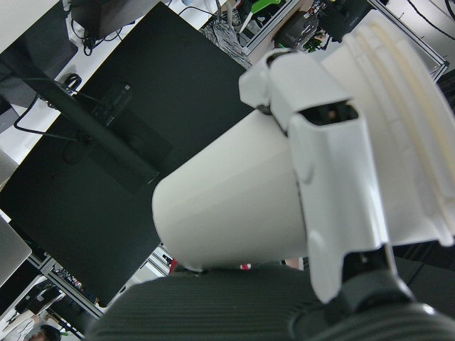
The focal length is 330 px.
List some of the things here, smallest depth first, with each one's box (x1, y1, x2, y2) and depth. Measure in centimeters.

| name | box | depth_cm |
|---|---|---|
| black monitor | [0, 1, 77, 107] | 56.5 |
| black monitor | [0, 4, 250, 303] | 62.5 |
| black cable | [82, 36, 102, 56] | 69.0 |
| black cable | [63, 73, 82, 93] | 74.8 |

